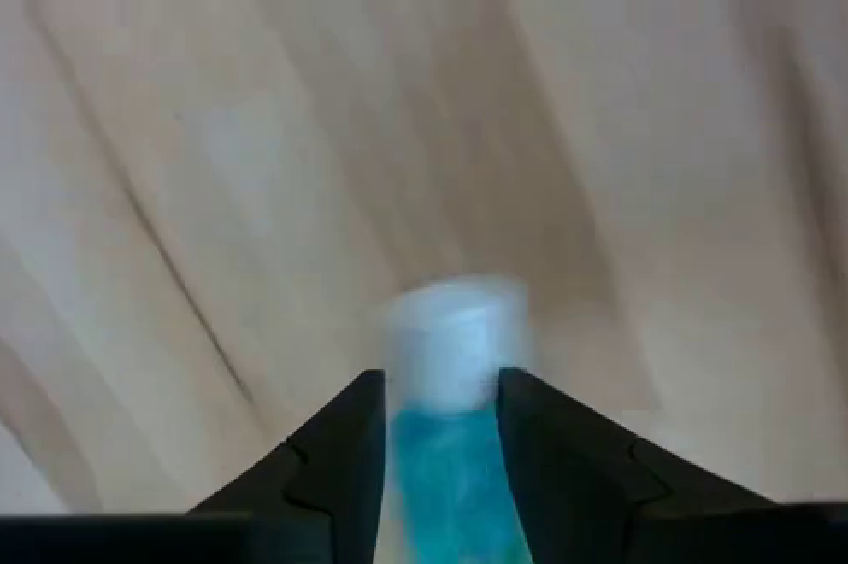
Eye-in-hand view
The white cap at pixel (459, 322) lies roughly 15 millimetres from the fingertips.
